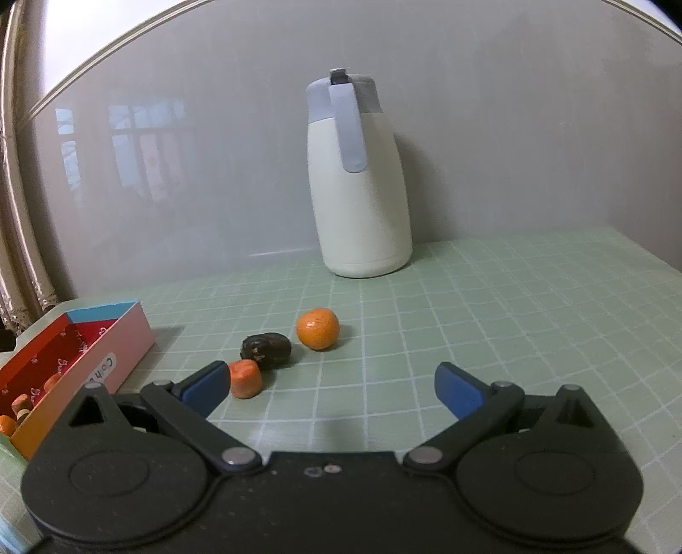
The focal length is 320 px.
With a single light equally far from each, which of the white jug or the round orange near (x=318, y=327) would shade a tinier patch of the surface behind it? the round orange
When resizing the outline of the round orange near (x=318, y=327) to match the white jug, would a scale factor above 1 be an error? no
